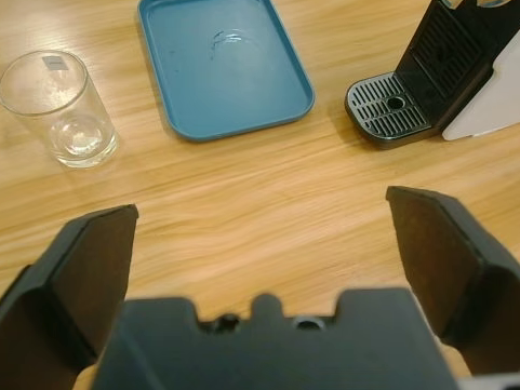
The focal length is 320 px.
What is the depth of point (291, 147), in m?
0.354
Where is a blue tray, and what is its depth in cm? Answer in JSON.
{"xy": [231, 78], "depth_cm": 38.0}
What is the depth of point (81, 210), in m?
0.312
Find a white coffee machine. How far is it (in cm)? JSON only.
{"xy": [501, 51], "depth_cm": 25.1}
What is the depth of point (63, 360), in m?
0.080
